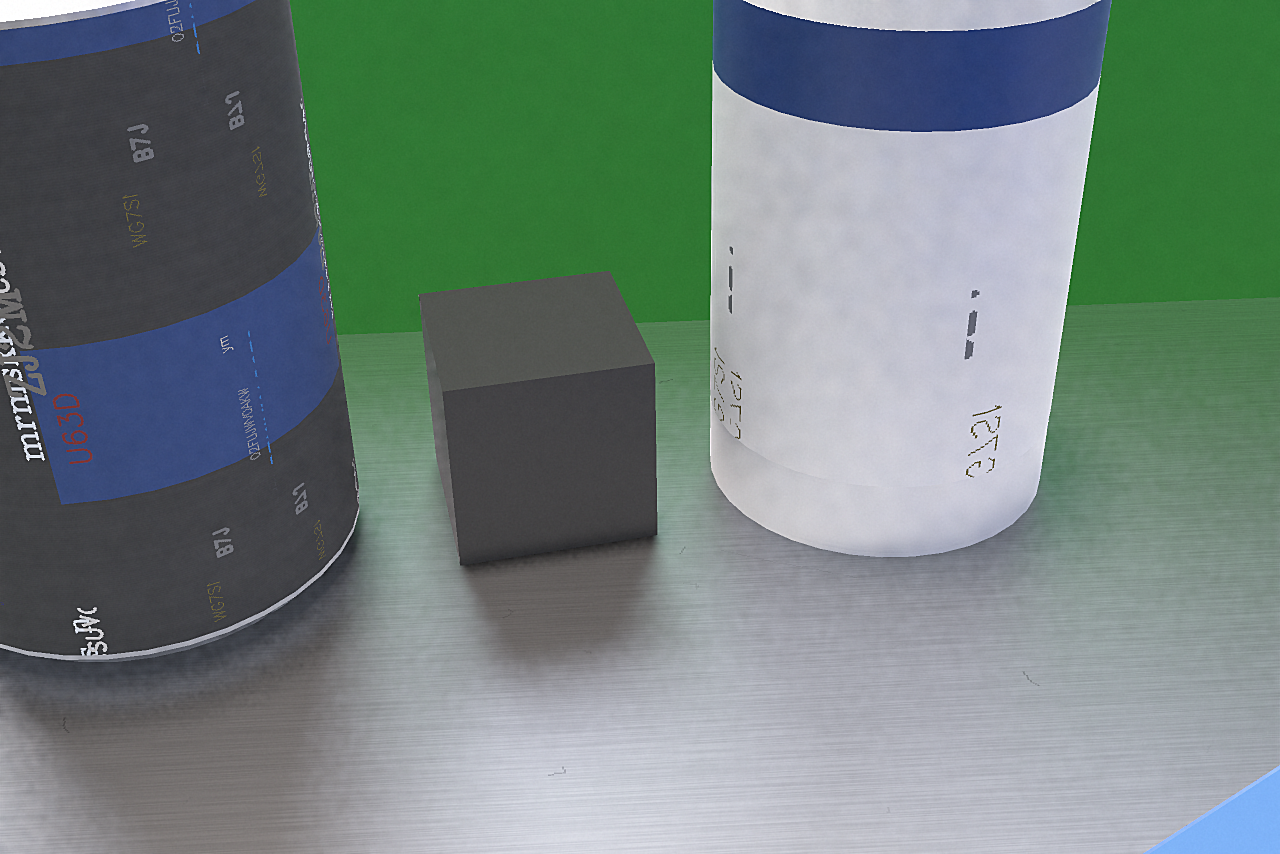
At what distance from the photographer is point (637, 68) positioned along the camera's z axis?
1.952 ft

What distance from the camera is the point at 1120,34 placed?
0.597m

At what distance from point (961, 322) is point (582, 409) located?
0.064m

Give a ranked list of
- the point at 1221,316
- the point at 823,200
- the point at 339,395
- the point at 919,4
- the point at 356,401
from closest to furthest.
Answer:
the point at 919,4, the point at 823,200, the point at 339,395, the point at 356,401, the point at 1221,316

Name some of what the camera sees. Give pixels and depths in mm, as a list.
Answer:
- block (541,415): 254 mm

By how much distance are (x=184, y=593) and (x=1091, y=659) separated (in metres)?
0.144

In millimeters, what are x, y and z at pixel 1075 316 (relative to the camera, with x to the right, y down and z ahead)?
(97, -25, 339)

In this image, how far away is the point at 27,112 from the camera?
0.194 m

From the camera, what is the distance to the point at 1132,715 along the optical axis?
0.232 m

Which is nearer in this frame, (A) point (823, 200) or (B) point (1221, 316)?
(A) point (823, 200)

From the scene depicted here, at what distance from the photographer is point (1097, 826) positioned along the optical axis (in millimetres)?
213

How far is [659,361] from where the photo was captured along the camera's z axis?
1.069ft

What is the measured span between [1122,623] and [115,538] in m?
0.161

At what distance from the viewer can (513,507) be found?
0.263 m

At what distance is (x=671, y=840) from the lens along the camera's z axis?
0.697 ft

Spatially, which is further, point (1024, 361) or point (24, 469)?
point (1024, 361)

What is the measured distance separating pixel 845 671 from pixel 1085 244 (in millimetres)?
450

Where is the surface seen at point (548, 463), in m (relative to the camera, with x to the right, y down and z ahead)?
(-0.016, 0.006, 0.259)
